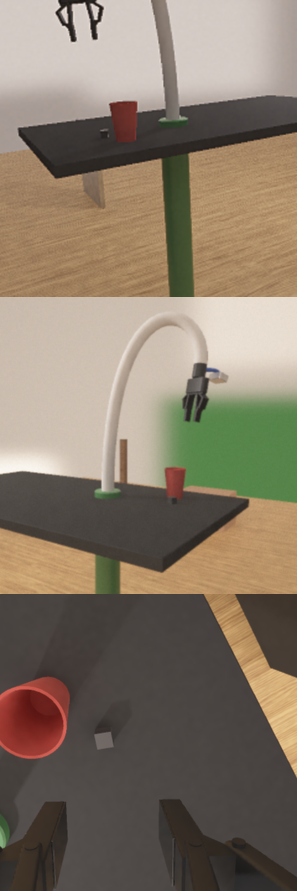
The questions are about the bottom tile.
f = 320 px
what's the side-to-side gap from the fingers to the cube near (x=104, y=738)
Answer in centimeters.
0.8 cm left
Determine the axial distance between the fingertips and the cube near (x=104, y=738). Answer in centimeters.
24.6 cm
In this image, how far are the gripper's fingertips from the cup near (x=31, y=718)? Answer in centimeters.
25.6 cm
